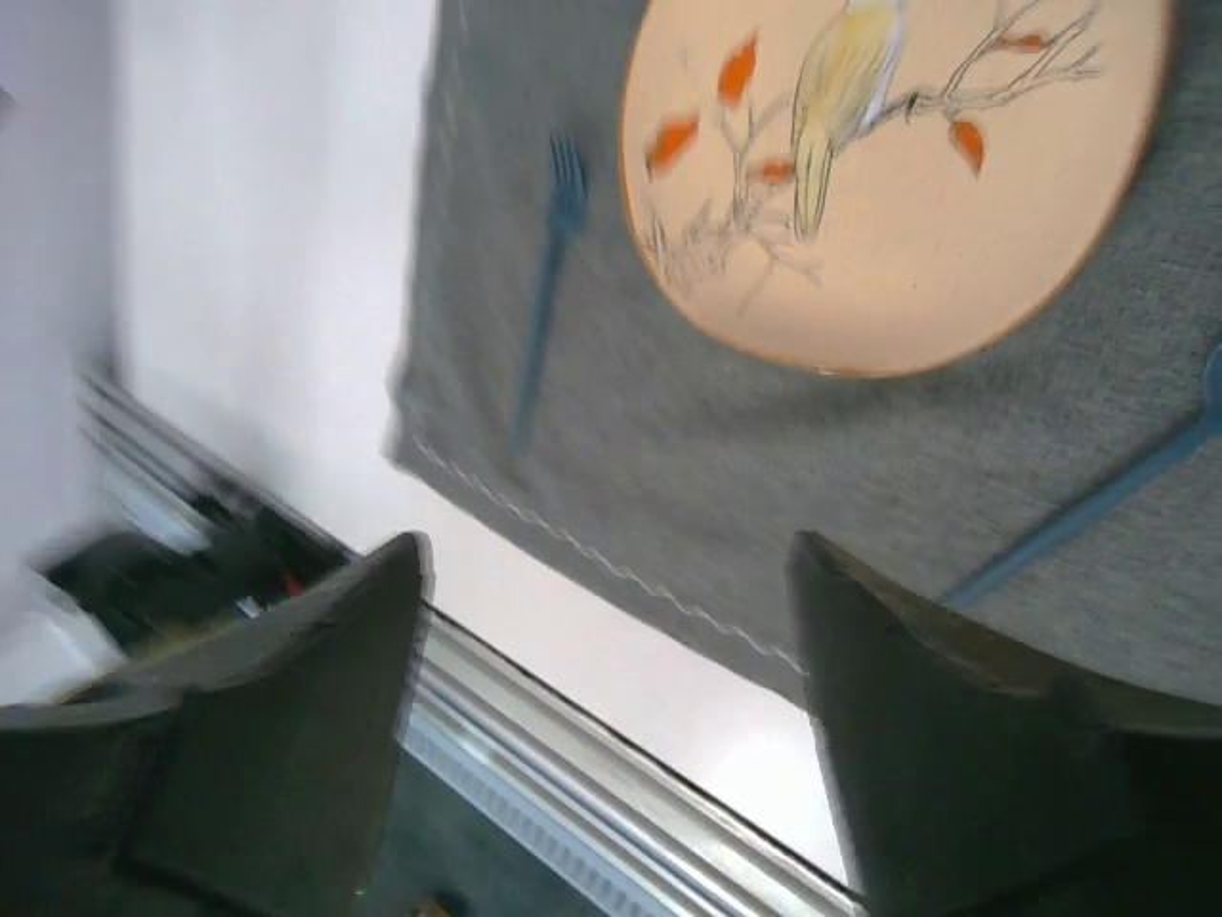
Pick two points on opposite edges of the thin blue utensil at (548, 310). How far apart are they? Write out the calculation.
Real size: about 14.3 cm
Opposite edges: (535, 410), (572, 141)
Apparent size = sqrt((572 - 535)^2 + (410 - 141)^2) = 272 px
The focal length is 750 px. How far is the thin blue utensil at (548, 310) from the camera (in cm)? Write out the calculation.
Depth = focal length * real size / apparent size = 750 * 14.3 / 272 = 39.4 cm
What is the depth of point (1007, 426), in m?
0.295
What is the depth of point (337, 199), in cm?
47.8
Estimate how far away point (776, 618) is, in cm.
37.2
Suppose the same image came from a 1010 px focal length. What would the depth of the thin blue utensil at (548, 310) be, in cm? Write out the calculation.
Depth = focal length * real size / apparent size = 1010 * 14.3 / 272 = 53.1 cm
